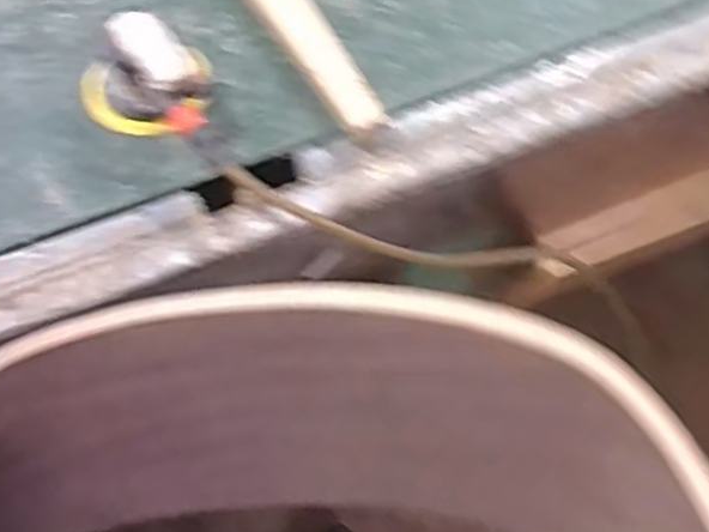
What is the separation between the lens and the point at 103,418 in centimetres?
48.7

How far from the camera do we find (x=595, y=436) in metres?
0.41

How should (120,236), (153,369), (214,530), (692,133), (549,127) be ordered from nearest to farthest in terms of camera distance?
(153,369) → (120,236) → (549,127) → (692,133) → (214,530)

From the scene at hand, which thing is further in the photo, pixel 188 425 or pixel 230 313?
pixel 188 425

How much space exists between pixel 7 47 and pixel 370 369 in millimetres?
570

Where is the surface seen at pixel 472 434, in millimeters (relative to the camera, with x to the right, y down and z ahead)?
(65, 94, 447)

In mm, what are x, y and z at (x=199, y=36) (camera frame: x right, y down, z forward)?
(-161, -238, 799)

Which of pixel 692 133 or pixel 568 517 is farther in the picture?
pixel 692 133

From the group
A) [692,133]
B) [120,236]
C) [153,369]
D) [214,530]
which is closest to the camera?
[153,369]

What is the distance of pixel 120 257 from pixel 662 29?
593mm

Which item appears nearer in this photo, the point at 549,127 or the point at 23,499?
the point at 23,499

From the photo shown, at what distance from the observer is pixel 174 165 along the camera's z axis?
745 mm

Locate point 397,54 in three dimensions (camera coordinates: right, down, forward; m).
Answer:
(0.043, -0.218, 0.811)

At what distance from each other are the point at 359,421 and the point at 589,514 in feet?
0.44

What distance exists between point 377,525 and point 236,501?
997 millimetres

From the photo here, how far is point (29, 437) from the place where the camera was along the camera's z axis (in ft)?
1.59

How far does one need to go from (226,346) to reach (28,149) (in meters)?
0.40

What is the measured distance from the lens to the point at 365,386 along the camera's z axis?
0.46 metres

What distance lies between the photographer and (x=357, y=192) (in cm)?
74.8

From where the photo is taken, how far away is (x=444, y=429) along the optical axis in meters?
0.45

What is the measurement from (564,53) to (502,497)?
1.706 feet

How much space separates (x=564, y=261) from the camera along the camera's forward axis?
34.94 inches

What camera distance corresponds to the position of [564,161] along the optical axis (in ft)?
3.15
